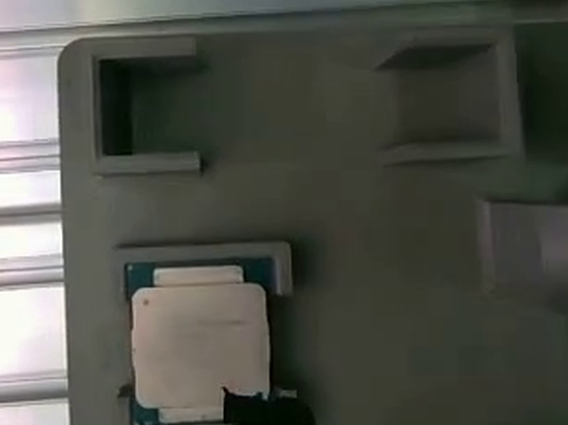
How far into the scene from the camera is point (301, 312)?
0.25 m

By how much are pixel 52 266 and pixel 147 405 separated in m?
0.06

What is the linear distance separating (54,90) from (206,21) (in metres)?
0.06

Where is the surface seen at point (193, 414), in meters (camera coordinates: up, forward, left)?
(-0.064, 0.235, 0.029)

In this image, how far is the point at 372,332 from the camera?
253 mm

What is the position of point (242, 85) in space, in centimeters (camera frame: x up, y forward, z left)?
(4.3, 24.4, 1.4)

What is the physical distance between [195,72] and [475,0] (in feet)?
0.34

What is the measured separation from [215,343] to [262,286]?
0.02 meters

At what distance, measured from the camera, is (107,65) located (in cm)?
20.9

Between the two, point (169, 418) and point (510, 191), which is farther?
point (510, 191)

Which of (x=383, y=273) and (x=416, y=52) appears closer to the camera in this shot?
(x=416, y=52)

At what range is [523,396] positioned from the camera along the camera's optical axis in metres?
0.26

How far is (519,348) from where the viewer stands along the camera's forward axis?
25.9cm

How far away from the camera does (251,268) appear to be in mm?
236

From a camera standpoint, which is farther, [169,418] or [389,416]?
[389,416]

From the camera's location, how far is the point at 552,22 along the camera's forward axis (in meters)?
0.26

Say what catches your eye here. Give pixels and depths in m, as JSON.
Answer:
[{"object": "cpu", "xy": [200, 350], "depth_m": 0.232}]

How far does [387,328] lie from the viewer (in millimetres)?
254
